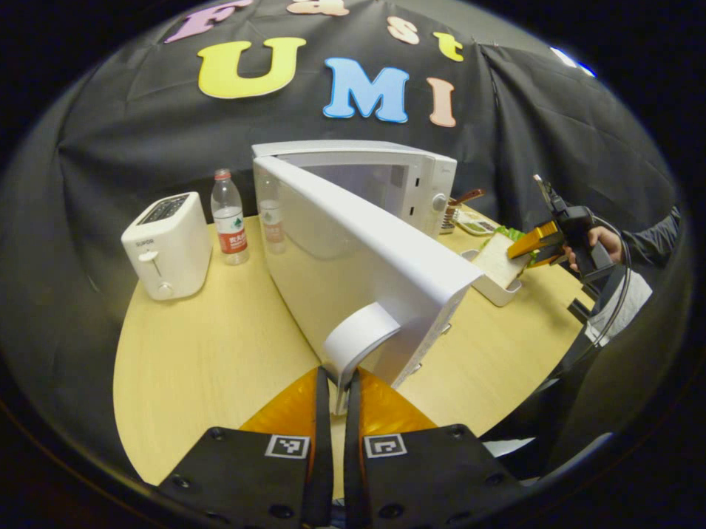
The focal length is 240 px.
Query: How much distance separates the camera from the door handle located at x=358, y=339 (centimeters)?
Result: 11.4
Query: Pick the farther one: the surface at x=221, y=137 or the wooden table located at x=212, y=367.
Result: surface at x=221, y=137
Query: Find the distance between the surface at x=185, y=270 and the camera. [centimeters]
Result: 34.5
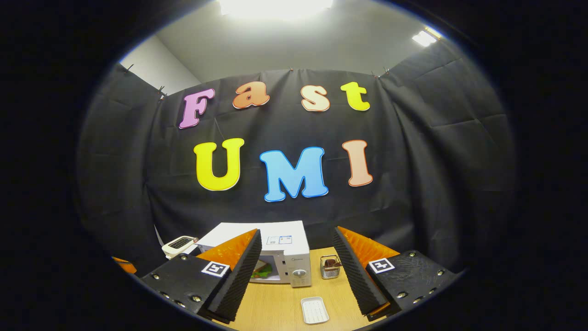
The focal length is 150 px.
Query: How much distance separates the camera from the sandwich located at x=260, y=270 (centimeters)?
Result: 46.8
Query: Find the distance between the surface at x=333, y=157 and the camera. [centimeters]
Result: 81.6
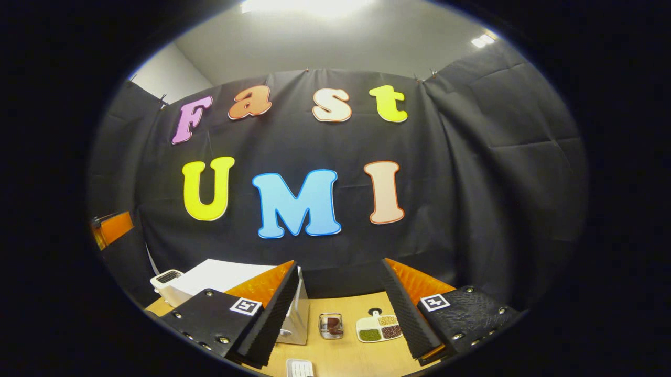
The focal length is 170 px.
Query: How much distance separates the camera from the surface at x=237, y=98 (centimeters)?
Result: 60.8
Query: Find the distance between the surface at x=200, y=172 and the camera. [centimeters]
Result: 56.7
